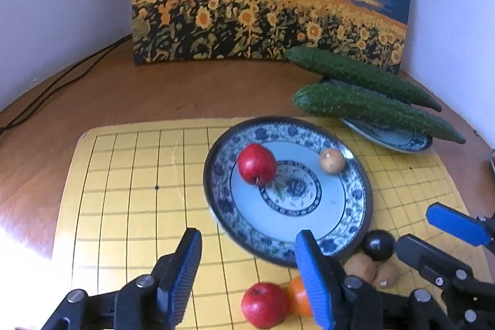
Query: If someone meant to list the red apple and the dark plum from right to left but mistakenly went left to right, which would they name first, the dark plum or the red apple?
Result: The red apple.
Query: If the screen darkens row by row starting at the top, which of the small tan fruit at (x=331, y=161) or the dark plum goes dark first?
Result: The small tan fruit.
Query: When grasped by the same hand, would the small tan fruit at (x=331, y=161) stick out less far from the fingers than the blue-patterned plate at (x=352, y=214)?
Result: Yes.
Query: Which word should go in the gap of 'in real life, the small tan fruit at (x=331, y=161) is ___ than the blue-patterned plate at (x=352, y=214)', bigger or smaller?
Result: Smaller.
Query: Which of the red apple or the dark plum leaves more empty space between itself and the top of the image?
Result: The dark plum.
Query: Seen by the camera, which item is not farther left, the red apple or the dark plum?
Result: The dark plum.
